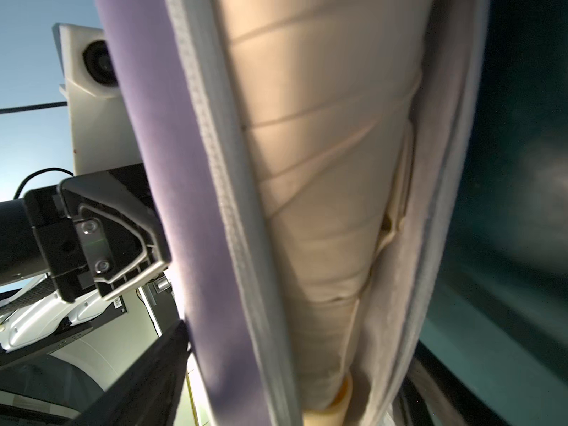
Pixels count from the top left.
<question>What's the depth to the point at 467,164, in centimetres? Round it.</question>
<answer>7 cm</answer>
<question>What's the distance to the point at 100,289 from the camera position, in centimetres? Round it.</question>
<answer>14 cm</answer>
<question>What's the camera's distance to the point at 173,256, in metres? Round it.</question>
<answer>0.08 m</answer>
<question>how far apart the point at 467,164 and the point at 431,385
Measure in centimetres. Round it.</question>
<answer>6 cm</answer>
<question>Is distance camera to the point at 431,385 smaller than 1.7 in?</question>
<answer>no</answer>
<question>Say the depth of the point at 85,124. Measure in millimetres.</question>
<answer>133 mm</answer>
